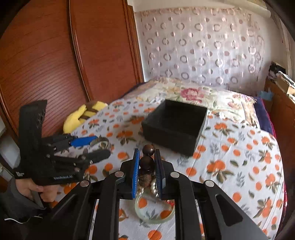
Seen from the camera, the spot at pixel (x=209, y=158) lies at a depth of 213 mm.
Measured point to point, the spot at pixel (x=127, y=74) and the spot at pixel (x=165, y=68) are 1117 mm apart.
Looking through the camera, the spot at pixel (x=165, y=68) is about 2002 mm away.
The range offset of the spot at pixel (x=53, y=95) beyond the spot at pixel (x=237, y=175) is 436 mm.
The distance between the camera and the spot at pixel (x=127, y=74) comes out to 1210 mm.
From the camera's viewpoint, the farther of the spot at pixel (x=221, y=100) and the spot at pixel (x=193, y=143) is the spot at pixel (x=221, y=100).
